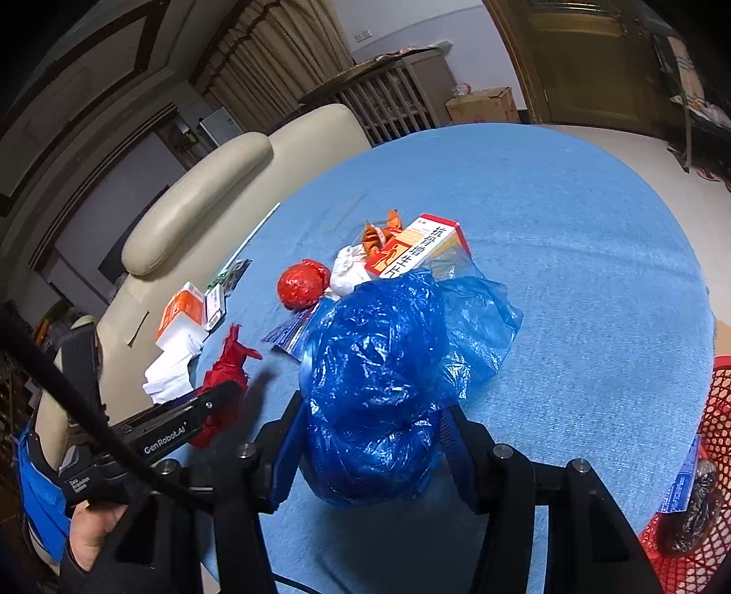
So how far is the point at column 335, row 83 from the point at column 402, row 295 in cm? Number only.
233.2
How far is the point at column 558, row 376 located from the point at column 246, row 100 in cm? Number only.
447.1
I'd like the distance from the camera to the point at column 246, row 100. Measure in cm. Number only.
273.7
